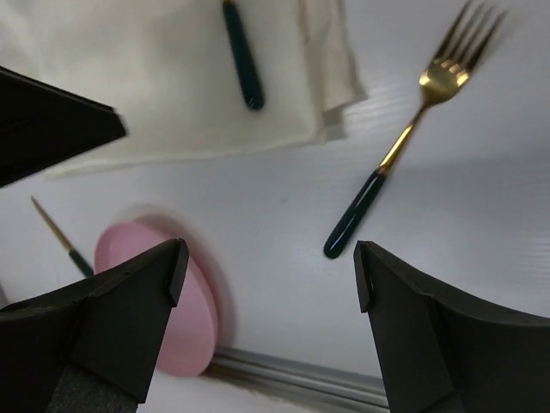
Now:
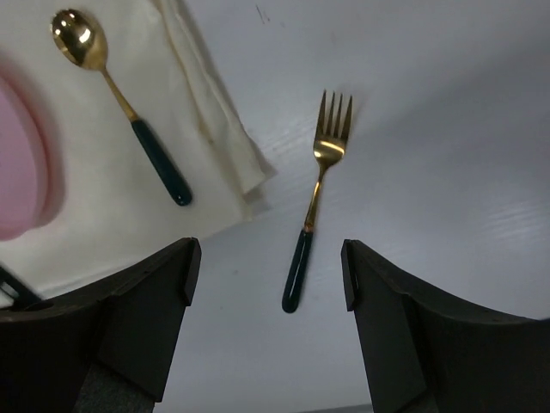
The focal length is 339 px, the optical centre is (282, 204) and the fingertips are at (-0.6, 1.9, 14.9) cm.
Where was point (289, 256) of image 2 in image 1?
[348, 199]
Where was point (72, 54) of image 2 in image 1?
out of view
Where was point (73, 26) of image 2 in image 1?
out of view
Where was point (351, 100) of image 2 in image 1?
[501, 18]
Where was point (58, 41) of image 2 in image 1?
out of view
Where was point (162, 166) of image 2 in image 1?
[243, 57]
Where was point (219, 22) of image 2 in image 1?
out of view
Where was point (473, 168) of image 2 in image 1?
out of view
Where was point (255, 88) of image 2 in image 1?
out of view
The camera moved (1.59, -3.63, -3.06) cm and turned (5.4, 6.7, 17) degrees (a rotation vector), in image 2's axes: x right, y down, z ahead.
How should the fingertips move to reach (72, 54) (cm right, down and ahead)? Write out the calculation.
Match in image 1: out of view, so can't triangulate
Estimated depth ≈ 27.9 cm
Right of the camera ≈ -17.6 cm
Down from the camera ≈ -12.5 cm
Offset = (right, down, depth) - fingertips = (-17.6, -12.5, 27.9) - (-0.6, 1.9, 14.9) = (-17.0, -14.4, 13.0) cm
Between the fingers? no
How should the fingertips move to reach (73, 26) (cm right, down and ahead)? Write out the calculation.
Match in image 1: out of view, so can't triangulate
Estimated depth ≈ 27.2 cm
Right of the camera ≈ -17.1 cm
Down from the camera ≈ -14.5 cm
Offset = (right, down, depth) - fingertips = (-17.1, -14.5, 27.2) - (-0.6, 1.9, 14.9) = (-16.5, -16.4, 12.3) cm
Between the fingers? no
